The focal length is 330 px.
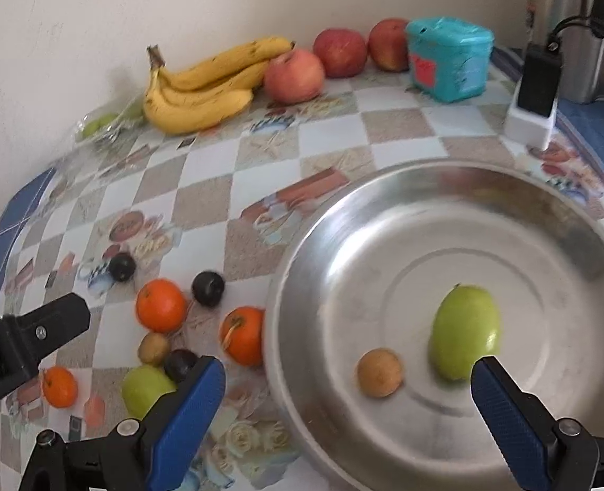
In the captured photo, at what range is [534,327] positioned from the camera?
0.16 m

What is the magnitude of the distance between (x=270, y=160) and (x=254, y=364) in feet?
0.65

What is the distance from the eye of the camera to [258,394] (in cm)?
18.2

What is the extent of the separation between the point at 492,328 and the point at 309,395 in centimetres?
10.1

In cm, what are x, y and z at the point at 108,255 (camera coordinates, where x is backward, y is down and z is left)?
(-30.0, 0.6, 20.6)

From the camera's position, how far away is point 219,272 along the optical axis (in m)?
0.24

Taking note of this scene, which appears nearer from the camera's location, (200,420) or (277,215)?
(200,420)

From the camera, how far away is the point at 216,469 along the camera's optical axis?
15.8 cm

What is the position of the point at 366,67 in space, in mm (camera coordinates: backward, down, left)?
(-405, -255, -83)

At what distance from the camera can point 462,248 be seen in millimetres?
205

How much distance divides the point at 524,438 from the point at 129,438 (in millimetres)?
102

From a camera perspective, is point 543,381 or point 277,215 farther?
point 277,215

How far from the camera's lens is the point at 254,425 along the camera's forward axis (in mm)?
171

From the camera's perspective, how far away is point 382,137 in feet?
0.95

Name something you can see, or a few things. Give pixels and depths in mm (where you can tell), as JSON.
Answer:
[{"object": "green pear-shaped fruit", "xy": [463, 330], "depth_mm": 140}, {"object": "small round brown fruit", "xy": [379, 372], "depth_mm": 154}, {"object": "round stainless-steel bowl", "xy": [559, 245], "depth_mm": 175}, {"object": "steel thermos jug", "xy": [573, 8]}]

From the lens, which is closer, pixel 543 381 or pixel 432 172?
pixel 543 381

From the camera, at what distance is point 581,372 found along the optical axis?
13.0 cm

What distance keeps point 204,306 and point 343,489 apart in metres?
0.15
